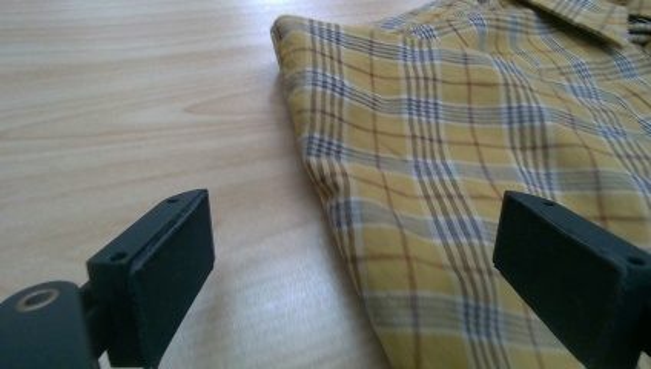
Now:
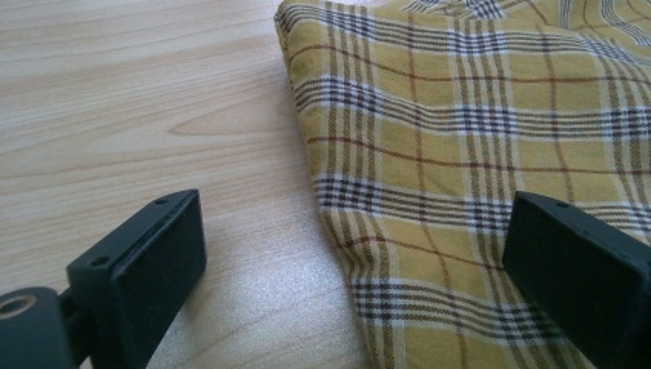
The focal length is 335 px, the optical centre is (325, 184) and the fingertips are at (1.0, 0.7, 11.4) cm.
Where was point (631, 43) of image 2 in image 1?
[526, 65]
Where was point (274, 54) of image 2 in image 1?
[267, 59]
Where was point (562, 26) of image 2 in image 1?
[478, 49]
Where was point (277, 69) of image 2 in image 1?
[270, 70]
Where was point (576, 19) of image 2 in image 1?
[491, 47]
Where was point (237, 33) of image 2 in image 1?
[236, 41]
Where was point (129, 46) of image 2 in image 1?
[149, 46]
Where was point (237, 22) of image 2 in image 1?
[236, 34]
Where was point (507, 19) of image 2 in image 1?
[440, 41]
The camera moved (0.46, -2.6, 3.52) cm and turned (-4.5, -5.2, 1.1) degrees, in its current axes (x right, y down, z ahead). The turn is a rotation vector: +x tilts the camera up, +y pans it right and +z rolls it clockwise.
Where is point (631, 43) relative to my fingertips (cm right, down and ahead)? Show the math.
Match in image 1: (526, 65)
Lens distortion: small
Corrected for the turn = (526, 65) rotated by (4.5, 5.2, -1.1) degrees = (575, 21)
Parallax in x = 575 − 631 = -56 px
Pixels from centre = 575 − 325 = 250 px
Depth = (focal length × move right − pixels from centre × move ahead) ÷ parallax = (335 × 0.46 − 250 × 3.52) ÷ (-56) = (154.1 − 880) ÷ (-56) = -725.9 ÷ (-56) = 13.0 cm
Right of the camera = (x − centre x) × depth ÷ focal length = (631 − 325) × 13.0 ÷ 335 = 11.9 cm
Down from the camera = (y − centre y) × depth ÷ focal length = (43 − 184) × 13.0 ÷ 335 = -5.5 cm
Offset = (right, down, depth) − fingertips = (11.9, -5.5, 13.0) − (1.0, 0.7, 11.4) = (10.9, -6.2, 1.6) cm
Between the fingers? no
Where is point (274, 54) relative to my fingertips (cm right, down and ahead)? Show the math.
Match in image 1: (267, 59)
Lens distortion: small
Corrected for the turn = (267, 59) rotated by (4.5, 5.2, -1.1) degrees = (294, 31)
Parallax in y = 31 − 54 = -23 px
Pixels from centre = 31 − 184 = -153 px
Depth = (focal length × move down − pixels from centre × move ahead) ÷ parallax = (335 × (-2.6) − (-153) × 3.52) ÷ (-23) = (-871 − (-538.56)) ÷ (-23) = -332.44 ÷ (-23) = 14.5 cm
Right of the camera = (x − centre x) × depth ÷ focal length = (274 − 325) × 14.5 ÷ 335 = -2.2 cm
Down from the camera = (y − centre y) × depth ÷ focal length = (54 − 184) × 14.5 ÷ 335 = -5.6 cm
Offset = (right, down, depth) − fingertips = (-2.2, -5.6, 14.5) − (1.0, 0.7, 11.4) = (-3.2, -6.3, 3.1) cm
Between the fingers? no
